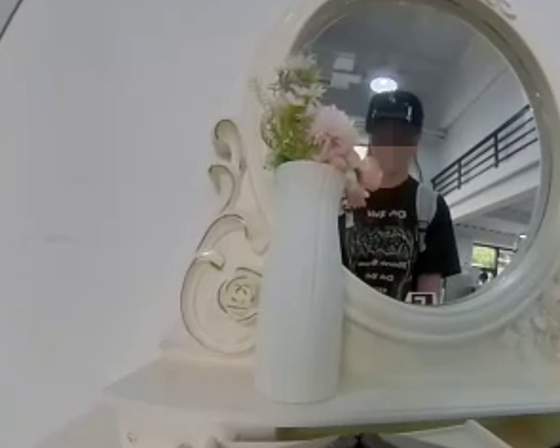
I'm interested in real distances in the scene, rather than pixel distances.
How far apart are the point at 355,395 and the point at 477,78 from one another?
0.565 m

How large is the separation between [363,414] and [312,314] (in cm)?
11.0

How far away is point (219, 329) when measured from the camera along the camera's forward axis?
1.151ft

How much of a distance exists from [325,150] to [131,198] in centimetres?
28.6

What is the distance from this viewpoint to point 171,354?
1.175ft

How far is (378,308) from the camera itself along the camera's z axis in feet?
1.078

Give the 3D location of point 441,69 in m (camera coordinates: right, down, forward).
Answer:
(0.263, -0.293, 0.452)

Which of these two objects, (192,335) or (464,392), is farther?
(192,335)

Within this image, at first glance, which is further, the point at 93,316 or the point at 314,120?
the point at 93,316

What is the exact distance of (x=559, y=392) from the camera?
0.685ft

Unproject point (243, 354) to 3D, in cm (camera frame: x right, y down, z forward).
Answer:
(-5.1, 15.9, 33.9)

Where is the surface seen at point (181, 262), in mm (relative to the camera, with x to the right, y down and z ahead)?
(-130, 47, 381)

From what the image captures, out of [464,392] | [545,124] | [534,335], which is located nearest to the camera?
[464,392]

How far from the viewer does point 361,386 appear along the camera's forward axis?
0.281 m

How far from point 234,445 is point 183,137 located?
381 mm

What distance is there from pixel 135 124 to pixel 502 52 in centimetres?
63.9

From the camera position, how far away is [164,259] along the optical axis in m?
0.387

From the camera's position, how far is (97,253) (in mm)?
414

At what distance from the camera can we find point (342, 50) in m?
0.466

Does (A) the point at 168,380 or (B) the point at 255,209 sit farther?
(B) the point at 255,209

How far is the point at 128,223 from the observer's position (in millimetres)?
410

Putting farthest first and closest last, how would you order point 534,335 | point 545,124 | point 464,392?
point 545,124
point 534,335
point 464,392

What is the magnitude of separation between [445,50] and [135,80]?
0.517 meters
